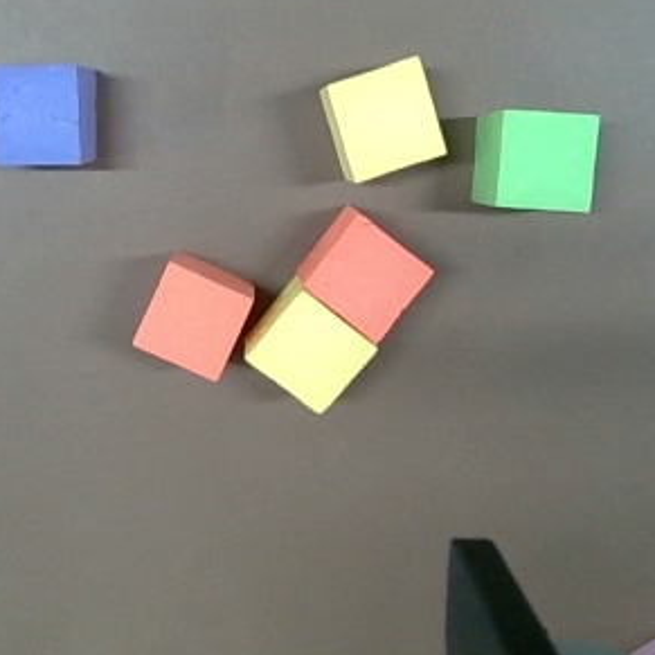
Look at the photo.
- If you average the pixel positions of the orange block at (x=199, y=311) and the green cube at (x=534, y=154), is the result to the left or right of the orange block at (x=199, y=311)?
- Right
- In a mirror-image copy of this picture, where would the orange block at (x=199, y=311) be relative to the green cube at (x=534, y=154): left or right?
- Right
